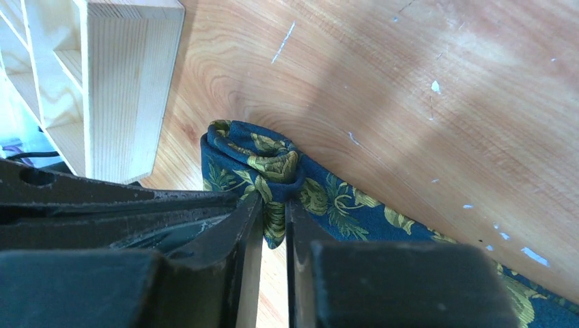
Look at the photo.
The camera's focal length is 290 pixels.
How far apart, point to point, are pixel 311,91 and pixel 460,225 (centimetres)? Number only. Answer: 8.5
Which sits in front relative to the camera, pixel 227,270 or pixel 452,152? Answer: pixel 227,270
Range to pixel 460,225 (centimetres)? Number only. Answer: 11.6
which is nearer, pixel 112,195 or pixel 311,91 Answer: pixel 112,195
